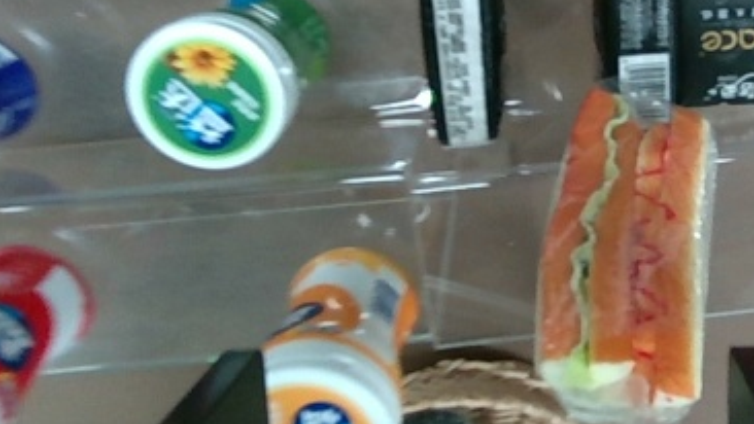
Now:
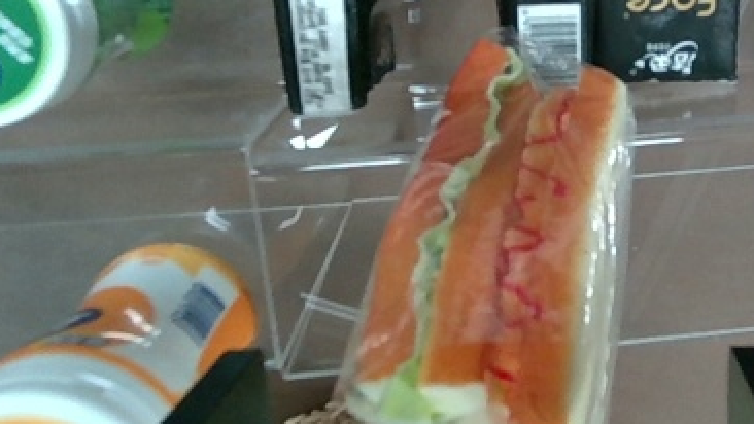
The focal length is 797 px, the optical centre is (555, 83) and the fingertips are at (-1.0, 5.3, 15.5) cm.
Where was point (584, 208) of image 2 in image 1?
[688, 228]
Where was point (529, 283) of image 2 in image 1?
[656, 288]
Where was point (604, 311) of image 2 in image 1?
[707, 304]
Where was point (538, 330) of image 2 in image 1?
[667, 322]
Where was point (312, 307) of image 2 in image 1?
[445, 290]
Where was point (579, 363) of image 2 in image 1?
[696, 344]
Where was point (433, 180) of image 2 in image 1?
[572, 207]
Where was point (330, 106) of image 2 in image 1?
[471, 138]
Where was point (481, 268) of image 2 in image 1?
[620, 277]
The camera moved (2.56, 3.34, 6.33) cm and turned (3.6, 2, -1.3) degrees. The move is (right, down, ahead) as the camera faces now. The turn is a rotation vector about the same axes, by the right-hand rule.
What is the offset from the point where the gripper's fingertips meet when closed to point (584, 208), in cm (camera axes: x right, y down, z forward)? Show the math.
Same point in image 1: (688, 228)
Lens distortion: small
Corrected for the turn = (688, 228) rotated by (-3.6, -2, 1.3) degrees = (657, 282)
Disparity in y = 282 - 208 = 74 px
Pixels from centre = 282 - 83 = 199 px
Depth = (focal length * move down - pixels from centre * move ahead) / disparity = (797 * 3.34 - 199 * 6.33) / 74 = (2661.98 - 1259.67) / 74 = 1402.31 / 74 = 19.0 cm
Right of the camera = (x - centre x) * depth / focal length = (584 - 555) * 19.0 / 797 = 0.7 cm
Down from the camera = (y - centre y) * depth / focal length = (208 - 83) * 19.0 / 797 = 3.0 cm
From the fingertips = (right, down, depth) - fingertips = (0.7, 3.0, 19.0) - (-1.0, 5.3, 15.5) = (1.7, -2.3, 3.5) cm
Between the fingers? no
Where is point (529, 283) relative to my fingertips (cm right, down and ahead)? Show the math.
Same point in image 1: (656, 288)
Lens distortion: small
Corrected for the turn = (656, 288) rotated by (-3.6, -2, 1.3) degrees = (624, 343)
Disparity in x = 624 - 529 = 95 px
Pixels from centre = 624 - 555 = 69 px
Depth = (focal length * move right - pixels from centre * move ahead) / disparity = (797 * 2.56 - 69 * 6.33) / 95 = (2040.32 - 436.77) / 95 = 1603.55 / 95 = 16.9 cm
Right of the camera = (x - centre x) * depth / focal length = (529 - 555) * 16.9 / 797 = -0.6 cm
Down from the camera = (y - centre y) * depth / focal length = (283 - 83) * 16.9 / 797 = 4.2 cm
From the fingertips = (right, down, depth) - fingertips = (-0.6, 4.2, 16.9) - (-1.0, 5.3, 15.5) = (0.4, -1.1, 1.4) cm
Between the fingers? maybe
